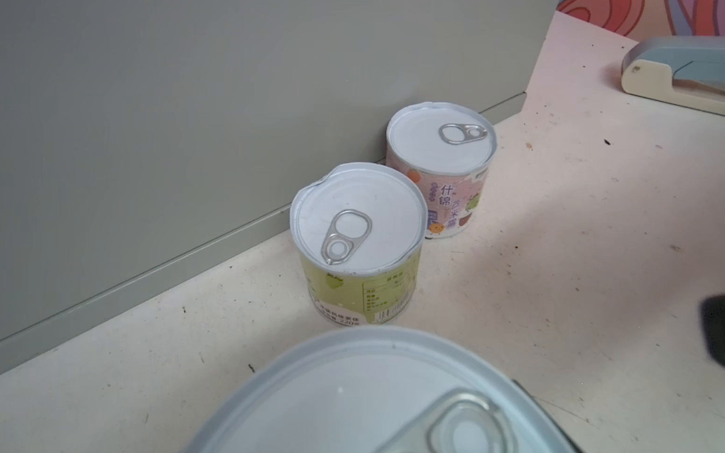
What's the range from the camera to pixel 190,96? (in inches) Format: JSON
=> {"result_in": 6.0}
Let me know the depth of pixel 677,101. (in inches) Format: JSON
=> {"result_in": 12.9}
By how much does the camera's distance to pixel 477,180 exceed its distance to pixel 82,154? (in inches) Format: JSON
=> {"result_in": 2.2}
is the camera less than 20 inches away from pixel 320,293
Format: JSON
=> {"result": true}
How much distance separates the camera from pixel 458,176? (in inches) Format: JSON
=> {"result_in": 7.5}
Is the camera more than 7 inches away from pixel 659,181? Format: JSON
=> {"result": true}
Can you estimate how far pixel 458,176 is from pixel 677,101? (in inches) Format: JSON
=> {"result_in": 13.2}
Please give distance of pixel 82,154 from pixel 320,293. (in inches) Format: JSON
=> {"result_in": 4.9}
